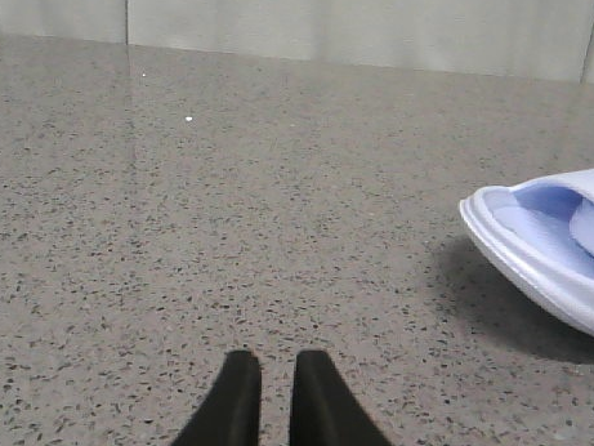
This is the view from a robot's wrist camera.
Depth of the slipper near 589,255 from the viewer?
256 millimetres
Depth of the spot at pixel 505,84 from the viewer?
599 millimetres
Depth of the spot at pixel 112,426 from the viewer?
195 millimetres
Depth of the spot at pixel 126,308 from the viewer?
247 millimetres
Depth of the spot at pixel 169,331 from the viewer?
237 millimetres
